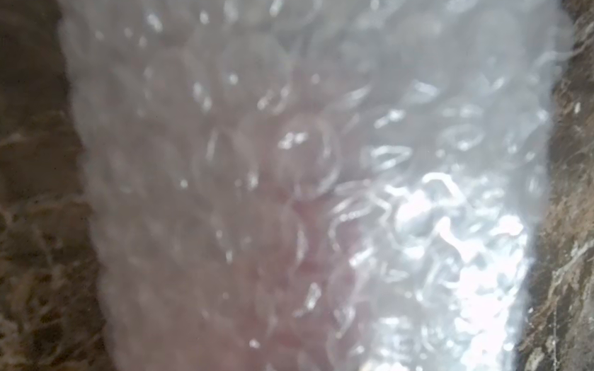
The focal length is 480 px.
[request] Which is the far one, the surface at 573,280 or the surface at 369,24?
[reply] surface at 573,280
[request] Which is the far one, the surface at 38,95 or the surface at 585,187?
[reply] surface at 585,187
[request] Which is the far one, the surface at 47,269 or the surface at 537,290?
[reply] surface at 537,290
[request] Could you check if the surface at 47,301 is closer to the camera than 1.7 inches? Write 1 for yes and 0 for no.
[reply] 0
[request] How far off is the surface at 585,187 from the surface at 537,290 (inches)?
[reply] 1.9
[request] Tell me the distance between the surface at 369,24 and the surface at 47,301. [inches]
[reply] 3.1
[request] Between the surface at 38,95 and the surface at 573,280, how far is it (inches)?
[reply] 8.8
